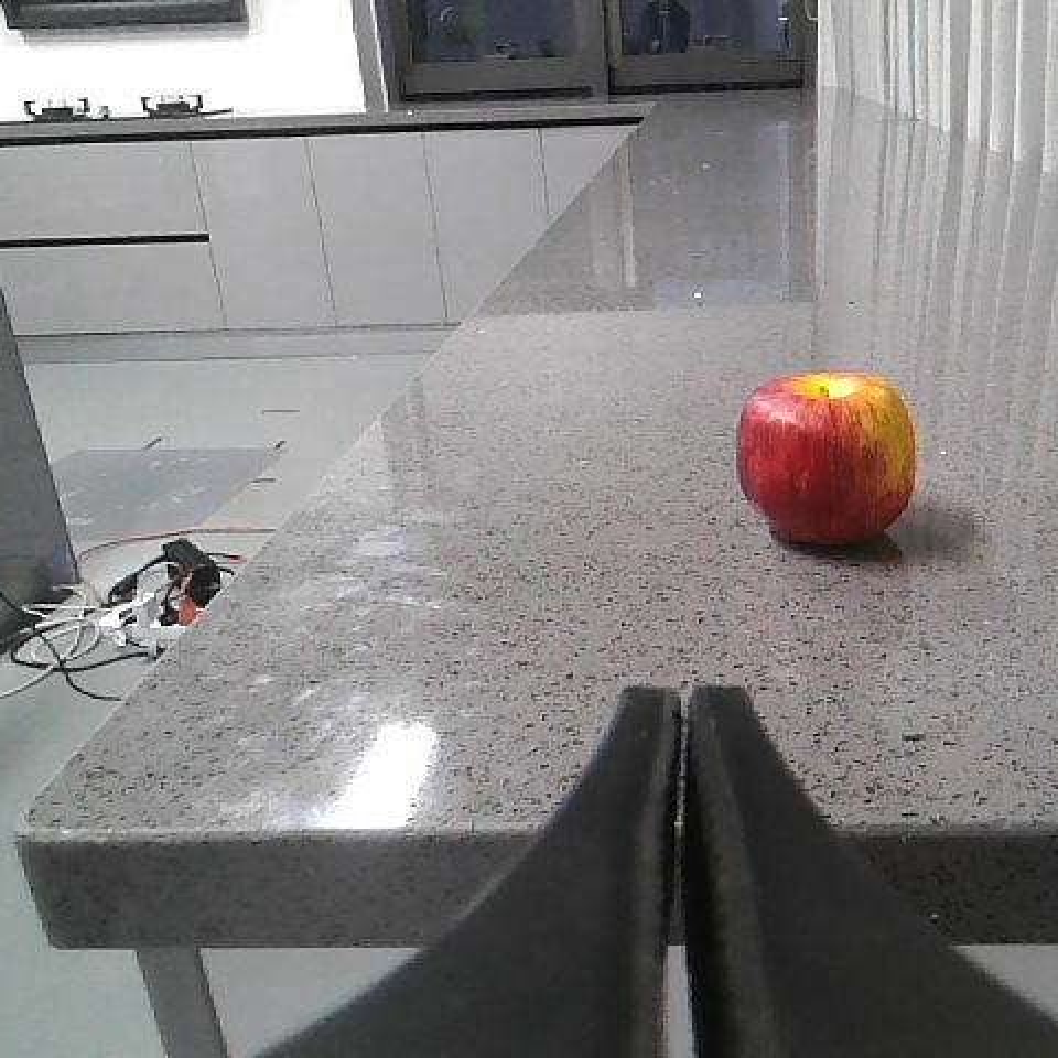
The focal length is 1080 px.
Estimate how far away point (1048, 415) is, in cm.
58.3
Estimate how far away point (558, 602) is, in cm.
40.6
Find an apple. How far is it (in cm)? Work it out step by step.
Position in the image: (827, 446)
Edges: (739, 458), (915, 458)
Apparent span = 915 − 739 = 176 px
Actual span ≈ 6.9 cm
Distance from the camera = focal length × actual span / apparent span = 1080 × 6.9 / 176 = 42.3 cm
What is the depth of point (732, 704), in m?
0.12
